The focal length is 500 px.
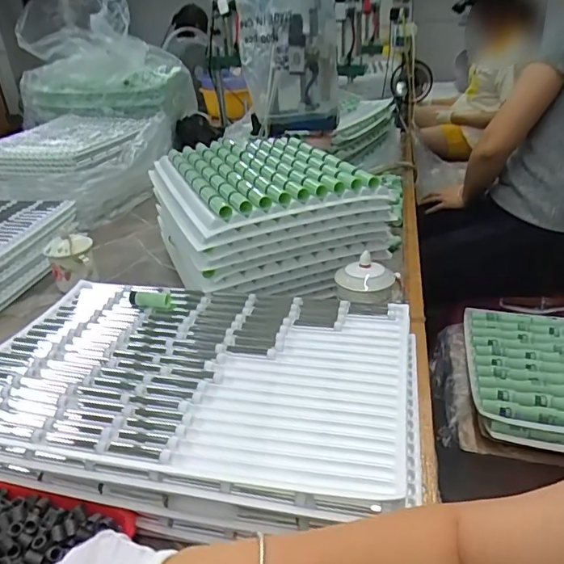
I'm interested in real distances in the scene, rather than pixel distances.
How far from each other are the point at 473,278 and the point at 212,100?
1481 millimetres

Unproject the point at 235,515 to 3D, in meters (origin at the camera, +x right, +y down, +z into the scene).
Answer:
(-0.041, 0.208, 0.442)

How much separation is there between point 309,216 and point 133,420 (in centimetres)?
37.8

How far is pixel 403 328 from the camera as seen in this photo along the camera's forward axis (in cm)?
63.2

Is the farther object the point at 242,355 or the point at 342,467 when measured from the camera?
the point at 242,355

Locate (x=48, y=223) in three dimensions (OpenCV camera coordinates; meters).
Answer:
(-0.481, -0.121, 1.020)

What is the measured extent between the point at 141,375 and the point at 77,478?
12.7cm

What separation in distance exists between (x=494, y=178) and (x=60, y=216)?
1.038 meters

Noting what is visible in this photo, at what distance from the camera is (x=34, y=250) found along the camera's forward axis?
0.985 m

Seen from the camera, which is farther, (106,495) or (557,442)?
(557,442)

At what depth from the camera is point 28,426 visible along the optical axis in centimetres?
48.7

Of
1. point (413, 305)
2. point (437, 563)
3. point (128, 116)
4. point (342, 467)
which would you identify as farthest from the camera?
point (128, 116)

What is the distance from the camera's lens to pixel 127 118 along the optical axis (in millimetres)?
1559

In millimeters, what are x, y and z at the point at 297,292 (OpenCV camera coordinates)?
(25, 17, 781)

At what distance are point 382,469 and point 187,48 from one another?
7.653 ft

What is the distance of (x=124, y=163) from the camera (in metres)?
1.222

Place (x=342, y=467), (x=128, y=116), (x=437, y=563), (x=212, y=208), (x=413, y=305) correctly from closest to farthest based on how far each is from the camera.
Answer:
(x=437, y=563), (x=342, y=467), (x=212, y=208), (x=413, y=305), (x=128, y=116)

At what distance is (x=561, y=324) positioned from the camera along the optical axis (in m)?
0.999

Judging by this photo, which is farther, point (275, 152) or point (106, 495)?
point (275, 152)

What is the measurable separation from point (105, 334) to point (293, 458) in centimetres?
31.7

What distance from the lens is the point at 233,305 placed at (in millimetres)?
693

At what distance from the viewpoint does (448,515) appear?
33.9 centimetres

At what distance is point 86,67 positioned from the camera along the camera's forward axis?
4.983 ft
